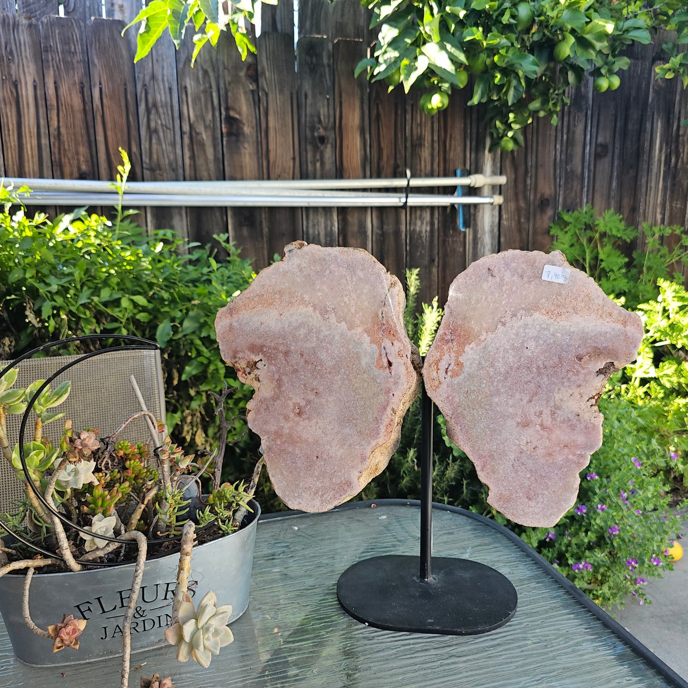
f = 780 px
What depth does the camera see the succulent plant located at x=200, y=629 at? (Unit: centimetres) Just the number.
89.4

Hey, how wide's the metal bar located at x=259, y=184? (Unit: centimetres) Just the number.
3.1

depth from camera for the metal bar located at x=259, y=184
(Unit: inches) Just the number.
95.1

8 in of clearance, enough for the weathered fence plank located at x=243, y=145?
Yes

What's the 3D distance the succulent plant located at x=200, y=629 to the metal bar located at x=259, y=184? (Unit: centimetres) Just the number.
173.0

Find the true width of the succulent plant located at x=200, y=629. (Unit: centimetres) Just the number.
6.4

